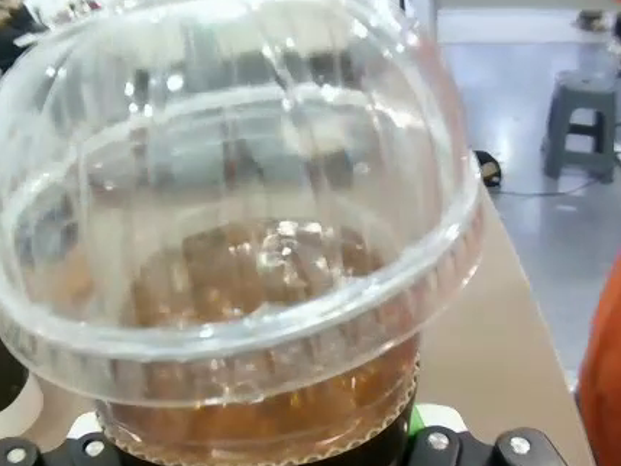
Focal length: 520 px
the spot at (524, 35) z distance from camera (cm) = 402.4
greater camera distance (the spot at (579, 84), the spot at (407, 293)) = spot at (579, 84)
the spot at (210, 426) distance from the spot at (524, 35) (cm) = 467.9
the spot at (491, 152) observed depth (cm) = 237.4
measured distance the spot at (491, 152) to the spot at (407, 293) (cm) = 247.6
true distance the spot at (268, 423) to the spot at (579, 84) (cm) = 229.9
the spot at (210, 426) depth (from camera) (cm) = 7.9
